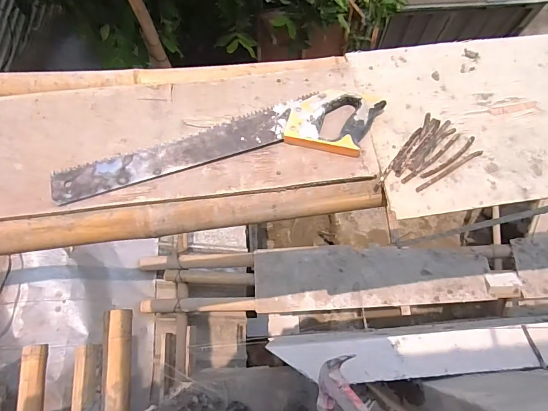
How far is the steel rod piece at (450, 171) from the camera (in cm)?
59.8
